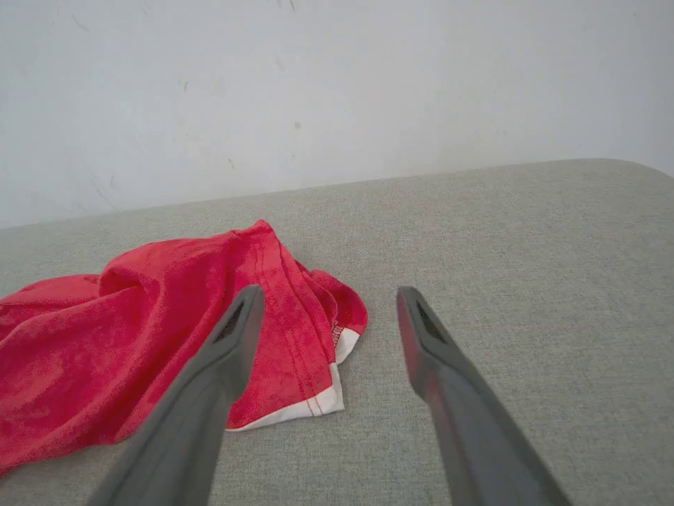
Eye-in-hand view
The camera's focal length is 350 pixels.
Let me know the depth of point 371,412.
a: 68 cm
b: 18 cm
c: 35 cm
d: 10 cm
b: 18 cm
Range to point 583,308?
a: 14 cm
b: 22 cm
b: 22 cm
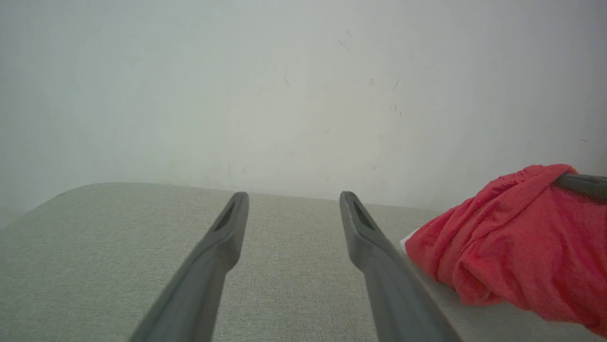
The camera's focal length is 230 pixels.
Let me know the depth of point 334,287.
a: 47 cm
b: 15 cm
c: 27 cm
c: 27 cm
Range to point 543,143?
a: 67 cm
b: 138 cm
a: 67 cm
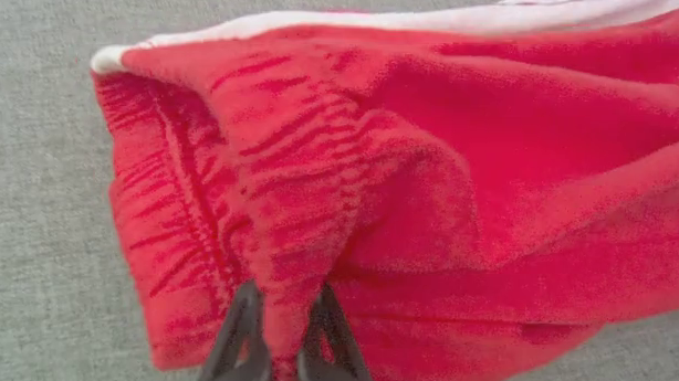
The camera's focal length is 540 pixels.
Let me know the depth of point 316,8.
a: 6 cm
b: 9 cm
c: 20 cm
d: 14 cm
c: 20 cm
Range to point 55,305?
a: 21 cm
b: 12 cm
b: 12 cm
